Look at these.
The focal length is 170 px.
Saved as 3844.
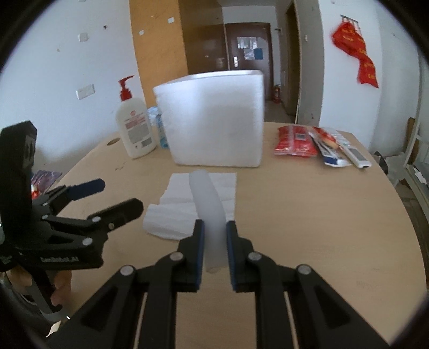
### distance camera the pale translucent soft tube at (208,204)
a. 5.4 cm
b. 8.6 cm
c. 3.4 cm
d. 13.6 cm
d

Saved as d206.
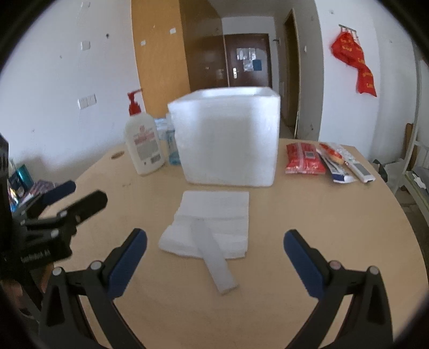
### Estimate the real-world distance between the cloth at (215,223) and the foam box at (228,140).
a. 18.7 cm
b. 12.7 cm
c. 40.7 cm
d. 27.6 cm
b

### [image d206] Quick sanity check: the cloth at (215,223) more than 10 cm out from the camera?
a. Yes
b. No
a

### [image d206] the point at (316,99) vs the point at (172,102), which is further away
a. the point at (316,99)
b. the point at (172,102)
a

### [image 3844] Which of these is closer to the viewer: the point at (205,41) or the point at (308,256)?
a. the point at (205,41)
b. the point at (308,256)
b

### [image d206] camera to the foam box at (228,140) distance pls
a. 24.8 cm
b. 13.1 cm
a

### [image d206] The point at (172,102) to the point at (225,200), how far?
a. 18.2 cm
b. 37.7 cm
a

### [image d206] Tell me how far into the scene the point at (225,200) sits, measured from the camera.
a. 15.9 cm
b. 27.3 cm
b

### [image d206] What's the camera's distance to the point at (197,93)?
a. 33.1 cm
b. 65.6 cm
a

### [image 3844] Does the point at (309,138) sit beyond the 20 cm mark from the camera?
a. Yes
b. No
a

